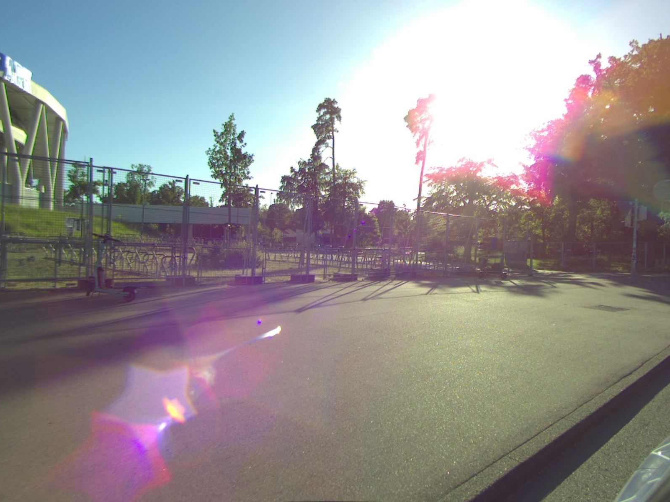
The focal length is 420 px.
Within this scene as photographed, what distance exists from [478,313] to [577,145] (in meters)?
33.5

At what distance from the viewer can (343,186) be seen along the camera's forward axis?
2475 inches

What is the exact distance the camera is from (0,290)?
829 cm

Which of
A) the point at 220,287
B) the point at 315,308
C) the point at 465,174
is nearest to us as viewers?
the point at 315,308

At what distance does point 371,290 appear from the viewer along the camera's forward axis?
35.6 feet

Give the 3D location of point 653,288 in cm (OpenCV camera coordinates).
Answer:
(1117, 126, 1470)

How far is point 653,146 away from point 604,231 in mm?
22573

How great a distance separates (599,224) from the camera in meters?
57.0

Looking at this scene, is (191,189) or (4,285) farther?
(191,189)

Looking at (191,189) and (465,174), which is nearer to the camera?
(191,189)

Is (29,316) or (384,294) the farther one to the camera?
(384,294)

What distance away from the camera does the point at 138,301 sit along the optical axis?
25.6ft

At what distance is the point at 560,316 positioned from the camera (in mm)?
8016

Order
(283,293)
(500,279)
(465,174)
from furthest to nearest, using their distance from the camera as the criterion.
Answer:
(465,174)
(500,279)
(283,293)

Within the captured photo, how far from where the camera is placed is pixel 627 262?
33.4m

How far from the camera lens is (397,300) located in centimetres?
904

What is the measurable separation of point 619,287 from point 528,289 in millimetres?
4556

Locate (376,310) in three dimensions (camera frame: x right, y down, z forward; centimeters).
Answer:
(77, 106, 774)

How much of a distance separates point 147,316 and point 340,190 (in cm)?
5765

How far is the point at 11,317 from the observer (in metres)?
5.97

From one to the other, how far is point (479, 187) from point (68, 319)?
40159mm

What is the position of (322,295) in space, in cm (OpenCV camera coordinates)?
(-28, 97, 943)

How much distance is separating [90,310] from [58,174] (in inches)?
151
